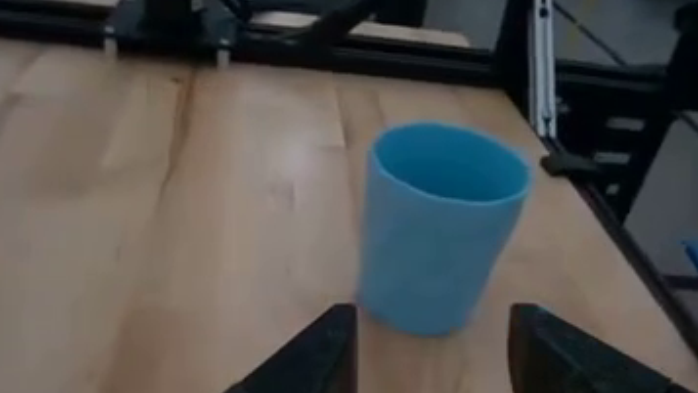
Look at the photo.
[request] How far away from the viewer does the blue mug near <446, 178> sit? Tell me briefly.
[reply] The distance between the lens and the blue mug near <446, 178> is 15.0 inches.
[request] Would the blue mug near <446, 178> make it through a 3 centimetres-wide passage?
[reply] no
